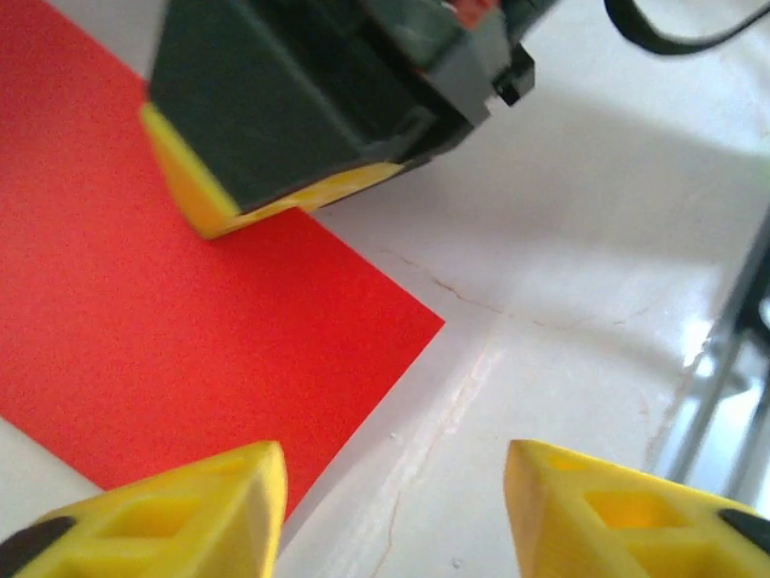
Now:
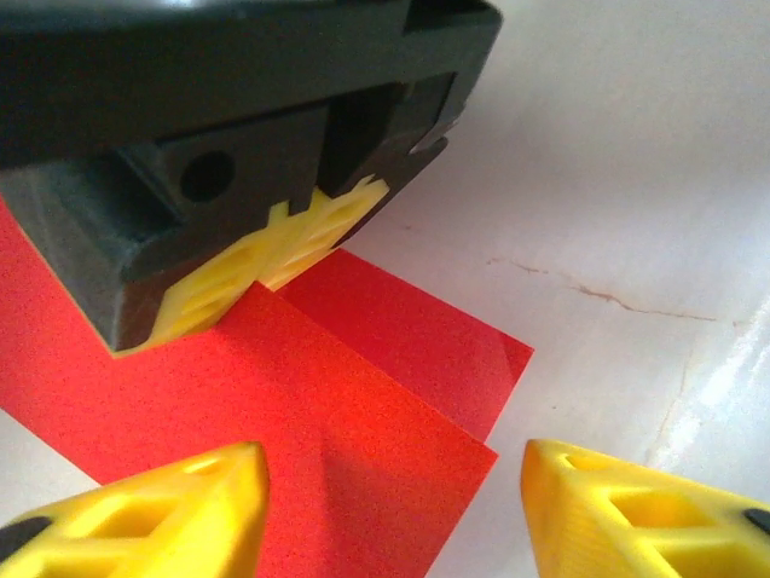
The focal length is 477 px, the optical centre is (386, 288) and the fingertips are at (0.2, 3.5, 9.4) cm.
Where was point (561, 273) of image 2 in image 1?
[425, 268]
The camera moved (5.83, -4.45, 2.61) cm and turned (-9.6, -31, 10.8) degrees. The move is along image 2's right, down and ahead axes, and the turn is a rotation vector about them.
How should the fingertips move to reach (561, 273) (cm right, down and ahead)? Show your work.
Match in image 1: (425, 268)
Lens distortion: small
With the camera's turn undone = (425, 268) rotated by (9.6, 31, -10.8) degrees = (717, 133)
Shift in x = 717 - 561 = 156 px
Pixels from centre = 717 - 386 = 331 px
Depth = (focal length * move right - pixels from centre * move ahead) / shift = (477 * 5.83 - 331 * 2.61) / 156 = (2780.91 - 863.91) / 156 = 1917 / 156 = 12.3 cm
Right of the camera = (x - centre x) * depth / focal length = (561 - 386) * 12.3 / 477 = 4.5 cm
Down from the camera = (y - centre y) * depth / focal length = (273 - 288) * 12.3 / 477 = -0.4 cm
Offset = (right, down, depth) - fingertips = (4.5, -0.4, 12.3) - (0.2, 3.5, 9.4) = (4.3, -3.9, 2.9) cm
Between the fingers? no
